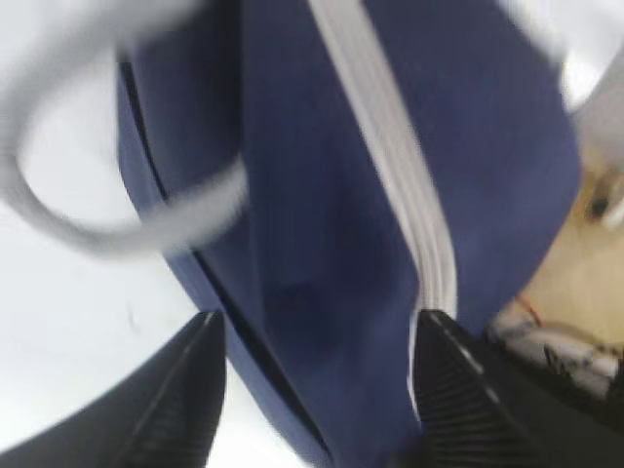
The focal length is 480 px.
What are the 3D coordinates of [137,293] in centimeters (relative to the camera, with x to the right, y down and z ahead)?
(-11.7, 5.1, 32.3)

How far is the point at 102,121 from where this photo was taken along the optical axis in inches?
13.30

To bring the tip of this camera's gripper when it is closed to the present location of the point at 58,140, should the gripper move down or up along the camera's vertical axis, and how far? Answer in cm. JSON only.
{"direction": "up", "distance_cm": 8.4}

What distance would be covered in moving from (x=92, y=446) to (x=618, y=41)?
1.746 ft

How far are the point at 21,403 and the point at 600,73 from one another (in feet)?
1.71

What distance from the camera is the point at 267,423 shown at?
32.6 centimetres

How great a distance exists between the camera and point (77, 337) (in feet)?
1.02

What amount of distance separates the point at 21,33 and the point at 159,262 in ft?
0.61

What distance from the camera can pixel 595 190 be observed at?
1328 millimetres

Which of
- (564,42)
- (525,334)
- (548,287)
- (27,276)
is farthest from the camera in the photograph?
(548,287)

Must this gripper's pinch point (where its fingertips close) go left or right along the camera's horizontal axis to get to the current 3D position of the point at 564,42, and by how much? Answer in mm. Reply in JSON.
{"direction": "right", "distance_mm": 224}

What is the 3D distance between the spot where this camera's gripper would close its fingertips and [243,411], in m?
0.23

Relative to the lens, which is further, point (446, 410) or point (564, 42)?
point (564, 42)

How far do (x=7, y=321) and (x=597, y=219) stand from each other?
1.40 metres

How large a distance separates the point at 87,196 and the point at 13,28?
129 mm

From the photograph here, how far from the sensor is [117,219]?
0.33 meters

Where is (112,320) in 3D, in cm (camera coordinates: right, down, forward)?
(-13.1, 6.7, 31.7)

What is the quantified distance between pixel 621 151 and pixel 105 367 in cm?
134.5

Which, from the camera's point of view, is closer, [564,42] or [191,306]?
[191,306]

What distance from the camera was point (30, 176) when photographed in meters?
0.32

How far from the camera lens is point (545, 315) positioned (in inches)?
48.50

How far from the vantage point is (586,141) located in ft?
4.24

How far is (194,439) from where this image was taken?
9.5 cm

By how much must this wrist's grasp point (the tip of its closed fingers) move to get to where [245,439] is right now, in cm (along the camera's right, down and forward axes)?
(-4.7, 11.5, 20.1)

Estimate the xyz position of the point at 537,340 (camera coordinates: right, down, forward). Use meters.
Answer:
(0.362, 0.197, 0.776)

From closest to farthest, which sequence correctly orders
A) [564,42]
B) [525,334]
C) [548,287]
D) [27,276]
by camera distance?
[27,276] → [564,42] → [525,334] → [548,287]

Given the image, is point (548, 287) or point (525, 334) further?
point (548, 287)
